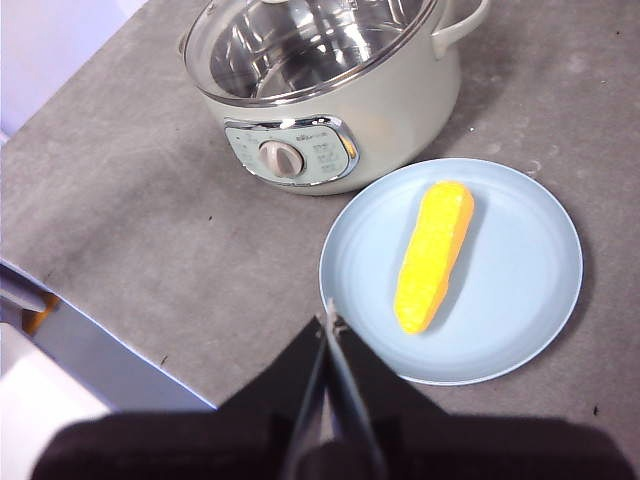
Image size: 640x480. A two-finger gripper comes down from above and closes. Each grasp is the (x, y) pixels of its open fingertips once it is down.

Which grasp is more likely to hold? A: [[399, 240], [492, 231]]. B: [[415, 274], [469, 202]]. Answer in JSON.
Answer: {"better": "A", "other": "finger_hits_object"}

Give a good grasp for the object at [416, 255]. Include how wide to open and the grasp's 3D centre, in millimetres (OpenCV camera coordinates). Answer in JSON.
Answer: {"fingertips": [[400, 256], [469, 273]], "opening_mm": 58, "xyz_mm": [87, 21, 370]}

